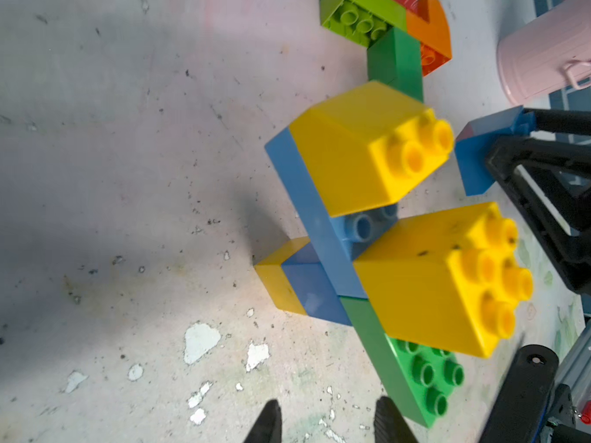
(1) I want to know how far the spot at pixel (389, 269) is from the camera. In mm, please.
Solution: About 87mm
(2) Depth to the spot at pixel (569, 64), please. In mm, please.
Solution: About 325mm
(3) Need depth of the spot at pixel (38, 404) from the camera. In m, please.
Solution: About 0.136m
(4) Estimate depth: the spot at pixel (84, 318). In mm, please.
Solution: About 147mm
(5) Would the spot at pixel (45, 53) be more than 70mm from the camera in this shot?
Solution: Yes
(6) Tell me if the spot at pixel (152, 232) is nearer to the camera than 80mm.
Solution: No
